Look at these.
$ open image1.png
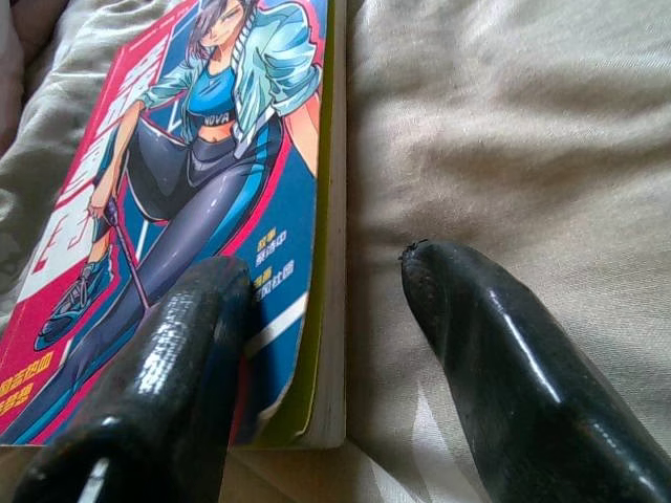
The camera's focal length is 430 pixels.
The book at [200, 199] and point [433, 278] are 7.7 centimetres apart.
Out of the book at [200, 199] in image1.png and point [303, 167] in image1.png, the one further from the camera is the book at [200, 199] in image1.png.
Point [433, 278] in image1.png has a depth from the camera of 9.5 centimetres.
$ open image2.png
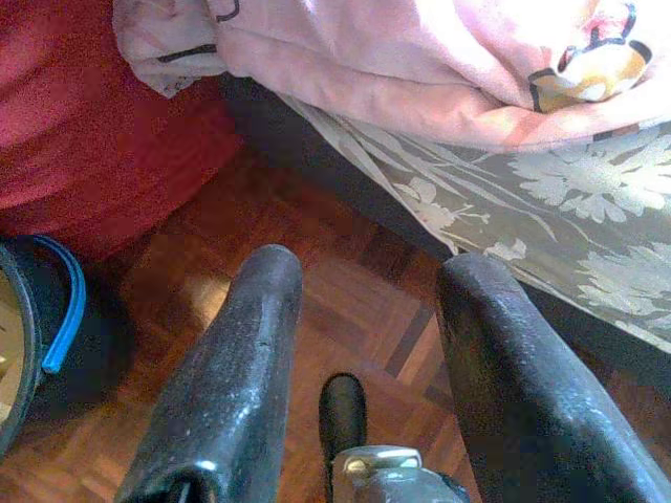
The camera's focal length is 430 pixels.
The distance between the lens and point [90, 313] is 46.3 centimetres.
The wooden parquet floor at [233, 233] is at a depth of 68.3 centimetres.
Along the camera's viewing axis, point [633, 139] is 27.6 centimetres out.
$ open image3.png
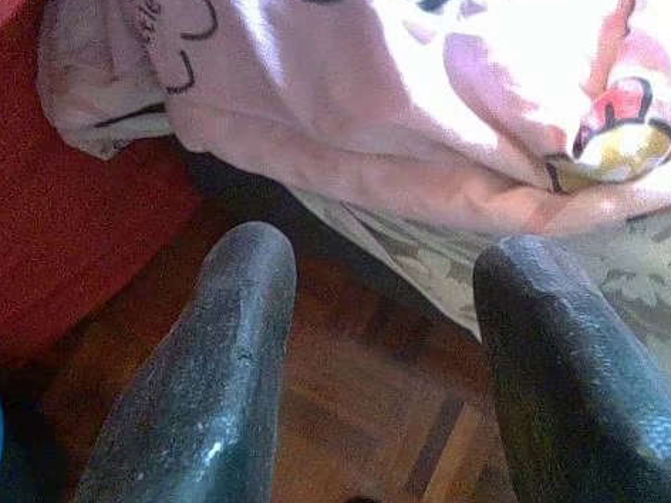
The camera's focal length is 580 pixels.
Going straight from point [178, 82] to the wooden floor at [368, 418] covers 46.2 centimetres.
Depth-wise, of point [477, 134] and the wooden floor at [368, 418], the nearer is point [477, 134].
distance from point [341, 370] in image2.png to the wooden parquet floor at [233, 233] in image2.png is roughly 27.8 centimetres
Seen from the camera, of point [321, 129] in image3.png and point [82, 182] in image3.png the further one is point [82, 182] in image3.png.
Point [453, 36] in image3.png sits 28.9 centimetres from the camera.
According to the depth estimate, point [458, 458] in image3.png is 67.0 centimetres from the camera.
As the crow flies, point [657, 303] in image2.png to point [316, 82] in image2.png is 35.4 centimetres.
